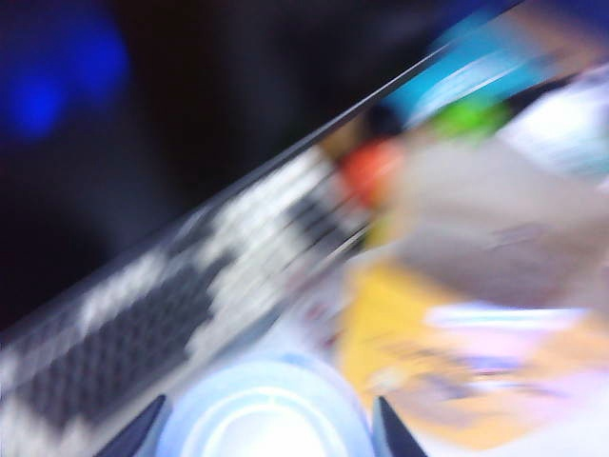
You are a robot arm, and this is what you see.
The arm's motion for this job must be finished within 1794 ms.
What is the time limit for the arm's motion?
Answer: 1794 ms
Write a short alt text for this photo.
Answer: Blurred, tilted view of colourful clutter beside a dark area with blue lights.
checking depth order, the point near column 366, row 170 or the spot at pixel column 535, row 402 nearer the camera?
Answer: the spot at pixel column 535, row 402
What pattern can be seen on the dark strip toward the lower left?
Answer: It has a blurry, grid-like pattern of repeated dark patches with lighter lines between them.
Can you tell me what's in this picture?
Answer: It is a very blurry, tilted view of a cluttered surface with yellow, tan, red and green items on the right, a dark area with a blue glow at the upper left, and a pale rounded shape at the bottom edge.
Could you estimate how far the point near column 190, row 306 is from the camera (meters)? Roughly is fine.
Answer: 0.47 meters
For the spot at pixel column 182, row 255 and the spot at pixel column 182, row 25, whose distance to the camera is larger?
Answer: the spot at pixel column 182, row 255
